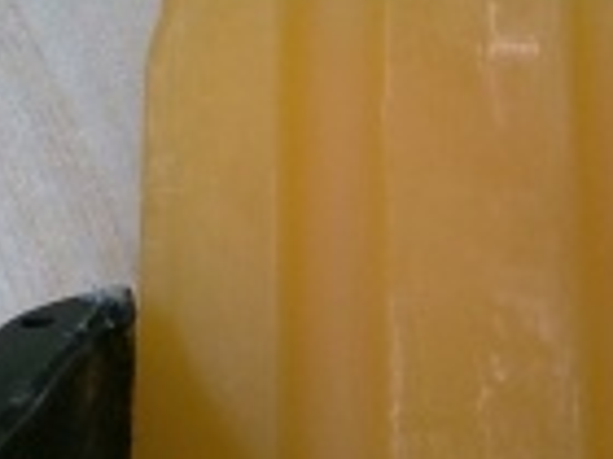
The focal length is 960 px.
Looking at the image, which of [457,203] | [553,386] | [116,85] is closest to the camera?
[553,386]

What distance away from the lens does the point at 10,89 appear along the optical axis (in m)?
0.14

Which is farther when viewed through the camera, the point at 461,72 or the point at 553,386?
the point at 461,72

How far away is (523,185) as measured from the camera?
0.10 m

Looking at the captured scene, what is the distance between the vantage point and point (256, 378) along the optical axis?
0.08 meters

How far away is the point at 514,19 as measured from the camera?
0.10m

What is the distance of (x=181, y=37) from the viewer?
0.11 metres

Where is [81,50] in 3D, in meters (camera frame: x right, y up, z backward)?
(-0.031, 0.025, -0.140)

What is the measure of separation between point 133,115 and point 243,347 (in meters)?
0.06

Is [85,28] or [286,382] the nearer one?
[286,382]

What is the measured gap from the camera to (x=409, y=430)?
0.08 m

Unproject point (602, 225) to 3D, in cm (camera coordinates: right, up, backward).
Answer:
(3.1, 0.0, -9.8)

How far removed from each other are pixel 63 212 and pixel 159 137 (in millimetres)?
36

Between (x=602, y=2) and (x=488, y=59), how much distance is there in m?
0.01

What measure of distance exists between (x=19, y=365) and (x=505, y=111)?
0.05 meters

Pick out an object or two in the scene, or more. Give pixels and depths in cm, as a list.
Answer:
- ridged orange plastic block [479,404]: 7.8 cm

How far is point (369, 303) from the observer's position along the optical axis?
0.09 m

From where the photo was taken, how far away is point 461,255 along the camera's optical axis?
9.8cm
